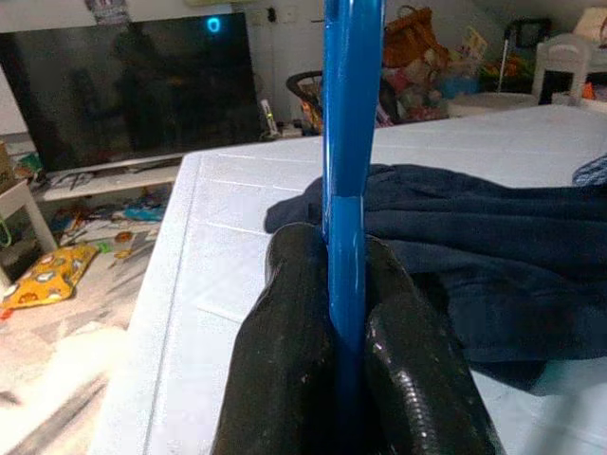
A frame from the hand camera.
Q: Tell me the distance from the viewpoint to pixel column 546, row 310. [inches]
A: about 8.4 inches
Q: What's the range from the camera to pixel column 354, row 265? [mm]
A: about 66 millimeters
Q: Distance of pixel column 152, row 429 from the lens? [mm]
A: about 205 millimeters
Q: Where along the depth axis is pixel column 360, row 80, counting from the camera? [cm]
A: about 6.3 centimeters
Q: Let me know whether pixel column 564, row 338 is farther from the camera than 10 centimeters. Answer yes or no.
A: yes
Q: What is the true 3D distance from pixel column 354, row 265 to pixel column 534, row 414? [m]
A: about 0.190 meters
